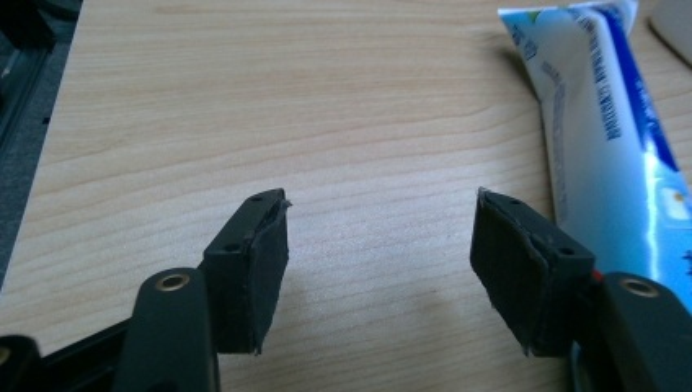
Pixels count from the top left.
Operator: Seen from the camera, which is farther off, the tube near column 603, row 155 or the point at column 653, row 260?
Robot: The tube near column 603, row 155.
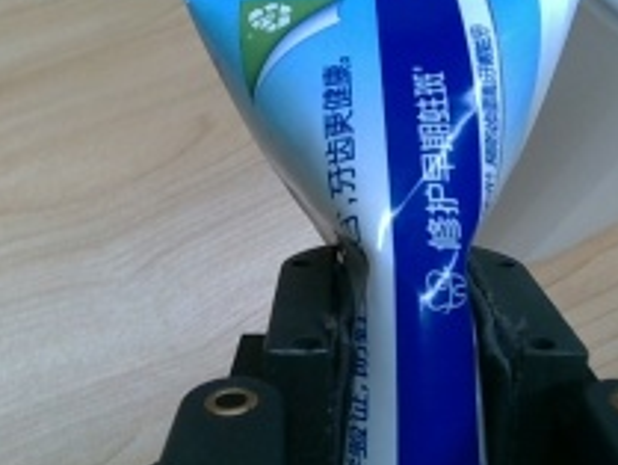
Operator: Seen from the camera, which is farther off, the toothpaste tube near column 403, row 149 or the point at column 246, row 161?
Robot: The point at column 246, row 161.
